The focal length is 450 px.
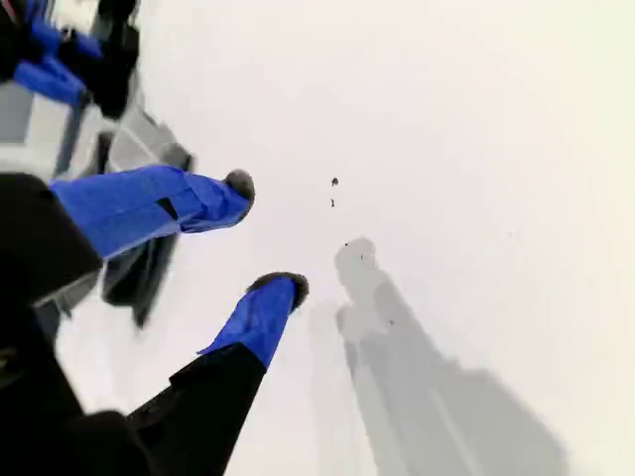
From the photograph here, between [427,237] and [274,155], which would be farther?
[274,155]

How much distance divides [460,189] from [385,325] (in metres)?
0.047

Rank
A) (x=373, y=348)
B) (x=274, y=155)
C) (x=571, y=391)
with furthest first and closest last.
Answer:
1. (x=274, y=155)
2. (x=373, y=348)
3. (x=571, y=391)

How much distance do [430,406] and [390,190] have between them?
66 mm

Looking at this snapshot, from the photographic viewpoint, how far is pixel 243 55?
0.235 metres

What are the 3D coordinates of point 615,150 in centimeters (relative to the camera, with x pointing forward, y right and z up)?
(10.1, 6.6, 1.9)

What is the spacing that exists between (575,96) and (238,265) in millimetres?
153

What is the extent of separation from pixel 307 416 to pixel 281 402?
0.054 feet

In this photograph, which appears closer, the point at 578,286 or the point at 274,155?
the point at 578,286

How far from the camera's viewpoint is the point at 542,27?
11.7 centimetres

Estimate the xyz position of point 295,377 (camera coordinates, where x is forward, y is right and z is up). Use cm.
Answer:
(16.8, -1.0, -5.2)

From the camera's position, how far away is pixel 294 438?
0.536ft

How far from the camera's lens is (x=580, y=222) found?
0.103 meters

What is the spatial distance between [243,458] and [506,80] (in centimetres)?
17.1

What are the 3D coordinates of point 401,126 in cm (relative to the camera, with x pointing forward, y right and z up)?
(14.7, 2.6, 3.6)

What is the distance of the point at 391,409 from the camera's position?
13.3 centimetres

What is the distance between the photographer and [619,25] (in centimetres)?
10.3

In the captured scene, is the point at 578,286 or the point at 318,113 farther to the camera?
the point at 318,113

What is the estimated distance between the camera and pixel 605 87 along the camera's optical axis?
0.104 metres

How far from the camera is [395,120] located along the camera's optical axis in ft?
0.489

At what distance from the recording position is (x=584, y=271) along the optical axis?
0.101m

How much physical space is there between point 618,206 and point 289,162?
12.4 centimetres

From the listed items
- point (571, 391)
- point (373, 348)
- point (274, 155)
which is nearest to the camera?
point (571, 391)
